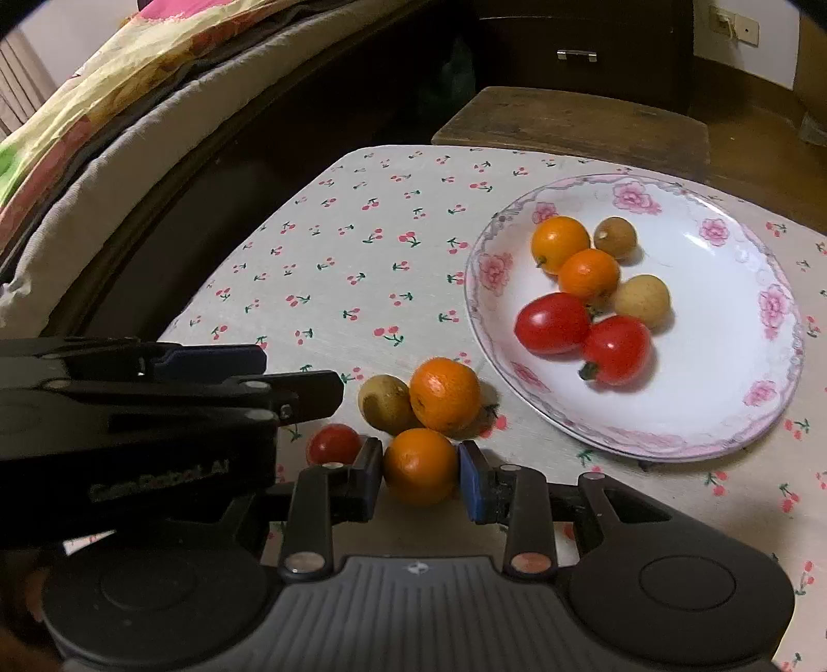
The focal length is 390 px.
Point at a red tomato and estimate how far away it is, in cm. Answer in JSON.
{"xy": [552, 325], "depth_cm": 16.8}
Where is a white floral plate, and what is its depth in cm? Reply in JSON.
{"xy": [724, 369], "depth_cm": 14.9}
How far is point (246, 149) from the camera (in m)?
0.350
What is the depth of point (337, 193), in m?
0.332
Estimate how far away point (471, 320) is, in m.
0.174
